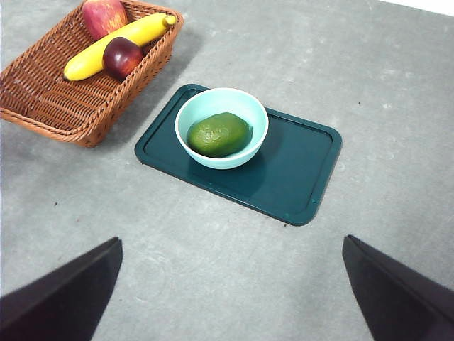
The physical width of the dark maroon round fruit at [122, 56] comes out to 5.1 centimetres.
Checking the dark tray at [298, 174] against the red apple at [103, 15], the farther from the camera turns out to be the red apple.
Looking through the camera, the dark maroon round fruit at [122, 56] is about 48.2 centimetres away.
